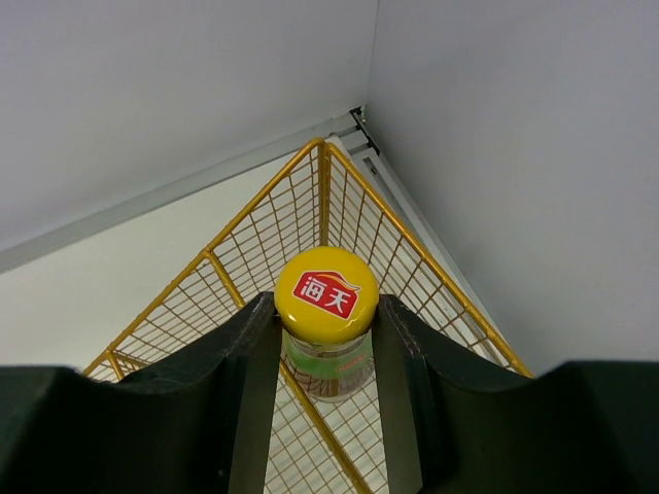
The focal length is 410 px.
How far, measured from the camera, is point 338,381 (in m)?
0.148

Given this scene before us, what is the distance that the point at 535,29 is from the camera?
252 millimetres

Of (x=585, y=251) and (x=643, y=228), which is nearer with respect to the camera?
(x=643, y=228)

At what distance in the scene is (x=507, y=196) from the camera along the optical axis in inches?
13.46

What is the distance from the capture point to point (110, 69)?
0.329 meters

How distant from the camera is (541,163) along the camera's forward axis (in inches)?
11.56

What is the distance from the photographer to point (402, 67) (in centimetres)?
40.7

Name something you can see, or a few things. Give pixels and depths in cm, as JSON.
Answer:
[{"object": "sauce bottle", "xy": [326, 294], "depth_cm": 12.4}]

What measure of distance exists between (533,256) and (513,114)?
0.122m

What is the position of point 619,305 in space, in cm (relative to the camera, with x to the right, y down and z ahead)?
(20.7, 4.2, 28.2)

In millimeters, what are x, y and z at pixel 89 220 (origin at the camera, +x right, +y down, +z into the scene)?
(-266, -28, 451)

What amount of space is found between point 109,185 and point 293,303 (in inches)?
15.48

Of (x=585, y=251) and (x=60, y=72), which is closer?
(x=585, y=251)

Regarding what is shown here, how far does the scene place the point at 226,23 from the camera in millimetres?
342

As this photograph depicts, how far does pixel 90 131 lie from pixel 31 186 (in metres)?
0.086

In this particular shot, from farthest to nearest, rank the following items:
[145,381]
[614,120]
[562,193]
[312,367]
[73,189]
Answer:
[73,189] → [562,193] → [614,120] → [312,367] → [145,381]

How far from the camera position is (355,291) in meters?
0.125

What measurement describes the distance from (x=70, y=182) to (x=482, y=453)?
1.511 feet
